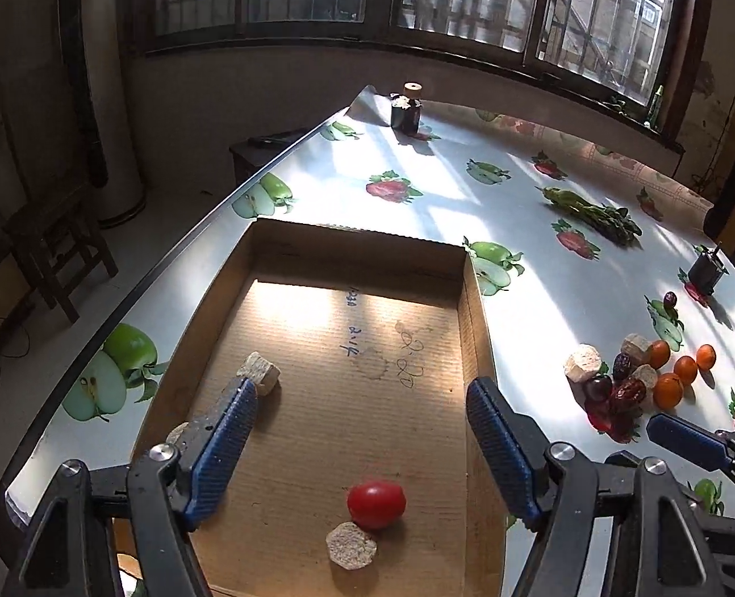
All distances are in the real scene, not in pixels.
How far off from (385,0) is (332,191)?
47.49 inches

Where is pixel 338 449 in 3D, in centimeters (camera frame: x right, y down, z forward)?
(-1.8, 9.6, 20.8)

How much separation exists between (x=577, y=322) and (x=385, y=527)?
0.268 metres

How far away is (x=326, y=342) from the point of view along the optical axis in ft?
0.869

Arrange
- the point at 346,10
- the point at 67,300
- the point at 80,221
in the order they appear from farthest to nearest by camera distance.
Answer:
the point at 80,221, the point at 346,10, the point at 67,300

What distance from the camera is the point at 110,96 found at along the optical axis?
1.139 m

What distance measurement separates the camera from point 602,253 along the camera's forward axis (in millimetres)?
407

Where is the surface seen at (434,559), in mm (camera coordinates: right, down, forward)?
(40, 155, 162)

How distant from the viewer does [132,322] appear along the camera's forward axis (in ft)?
0.756

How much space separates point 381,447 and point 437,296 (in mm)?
151

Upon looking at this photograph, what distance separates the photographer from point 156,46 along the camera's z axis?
122.7 centimetres

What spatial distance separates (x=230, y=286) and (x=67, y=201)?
1.270 meters

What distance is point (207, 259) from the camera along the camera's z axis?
29.7 centimetres

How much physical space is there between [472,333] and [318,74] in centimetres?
133.2

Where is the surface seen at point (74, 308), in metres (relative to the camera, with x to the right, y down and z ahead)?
(-1.201, 0.054, 1.062)

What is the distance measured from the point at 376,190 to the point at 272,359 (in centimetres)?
28.2

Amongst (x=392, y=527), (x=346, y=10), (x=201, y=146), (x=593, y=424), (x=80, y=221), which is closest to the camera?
(x=392, y=527)

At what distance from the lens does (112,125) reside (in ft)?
4.049

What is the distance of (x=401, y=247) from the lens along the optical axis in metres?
0.314

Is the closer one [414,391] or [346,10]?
[414,391]

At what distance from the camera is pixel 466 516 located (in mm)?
182

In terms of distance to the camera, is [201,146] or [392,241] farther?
[201,146]

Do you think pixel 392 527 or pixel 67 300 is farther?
pixel 67 300
